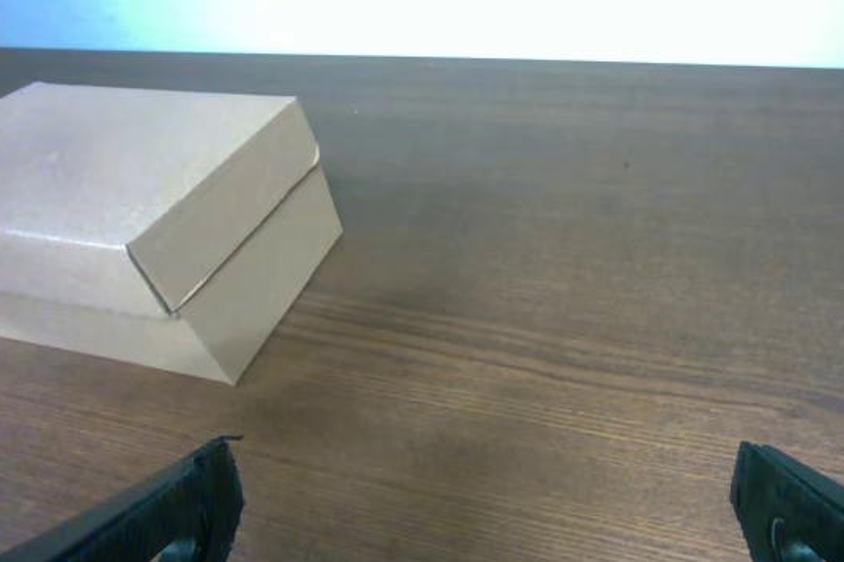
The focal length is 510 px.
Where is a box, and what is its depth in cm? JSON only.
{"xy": [169, 229], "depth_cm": 21.9}
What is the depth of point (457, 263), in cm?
33.3
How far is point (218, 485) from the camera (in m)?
0.087
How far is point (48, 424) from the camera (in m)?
0.264
